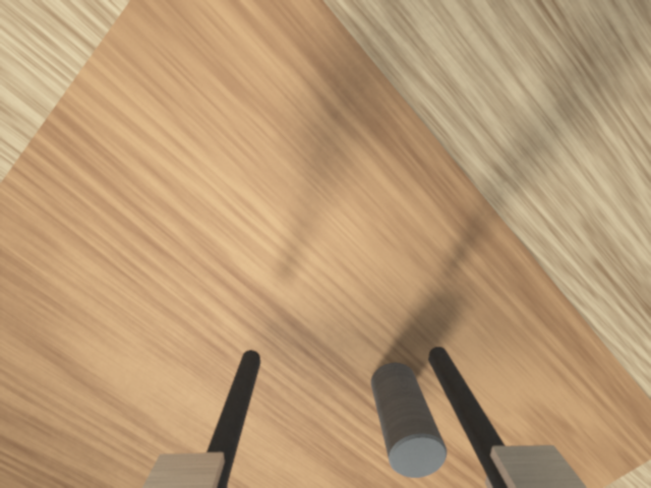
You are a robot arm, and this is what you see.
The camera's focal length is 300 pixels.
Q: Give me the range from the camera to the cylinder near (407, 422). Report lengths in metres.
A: approx. 0.138 metres
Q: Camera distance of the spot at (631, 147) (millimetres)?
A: approx. 145 millimetres
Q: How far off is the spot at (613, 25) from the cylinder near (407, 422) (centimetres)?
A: approx. 19.3 centimetres
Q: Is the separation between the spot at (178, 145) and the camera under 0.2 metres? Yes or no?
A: yes
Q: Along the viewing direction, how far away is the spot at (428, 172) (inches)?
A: approx. 5.7 inches
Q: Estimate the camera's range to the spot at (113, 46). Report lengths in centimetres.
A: approx. 12.4 centimetres
